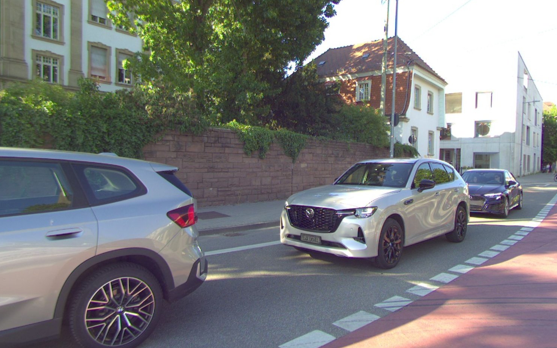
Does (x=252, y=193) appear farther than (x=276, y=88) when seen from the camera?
No

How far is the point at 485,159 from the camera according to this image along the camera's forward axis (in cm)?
4854

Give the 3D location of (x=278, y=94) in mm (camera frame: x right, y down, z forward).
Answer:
(26, -3677, 17744)

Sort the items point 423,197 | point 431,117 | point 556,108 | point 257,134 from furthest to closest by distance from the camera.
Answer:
1. point 556,108
2. point 431,117
3. point 257,134
4. point 423,197

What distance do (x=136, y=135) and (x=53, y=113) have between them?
189 cm

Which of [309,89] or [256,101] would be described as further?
[309,89]

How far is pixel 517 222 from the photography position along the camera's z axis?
9.76 m

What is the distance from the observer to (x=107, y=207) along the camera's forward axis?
3.08m

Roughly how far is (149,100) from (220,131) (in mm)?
2280

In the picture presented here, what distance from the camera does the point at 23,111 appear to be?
8.48 meters

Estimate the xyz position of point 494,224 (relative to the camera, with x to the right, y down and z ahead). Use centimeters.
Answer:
(557, 124, 949)

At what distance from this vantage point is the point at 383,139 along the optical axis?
19.6 m

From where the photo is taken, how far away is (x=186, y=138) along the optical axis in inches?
436

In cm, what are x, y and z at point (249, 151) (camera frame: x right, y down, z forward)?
(-99, -74, 1257)

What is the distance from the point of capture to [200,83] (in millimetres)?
14341

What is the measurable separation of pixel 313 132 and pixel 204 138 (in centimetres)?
815

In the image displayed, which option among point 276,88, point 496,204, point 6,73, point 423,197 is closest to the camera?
point 423,197

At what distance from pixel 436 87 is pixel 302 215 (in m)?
28.5

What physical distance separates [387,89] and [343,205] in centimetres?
2296

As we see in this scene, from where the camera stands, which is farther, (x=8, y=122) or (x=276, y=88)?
(x=276, y=88)

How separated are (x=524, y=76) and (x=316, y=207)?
48309 mm

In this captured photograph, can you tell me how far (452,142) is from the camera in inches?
1763

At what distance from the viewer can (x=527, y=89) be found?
45374 mm
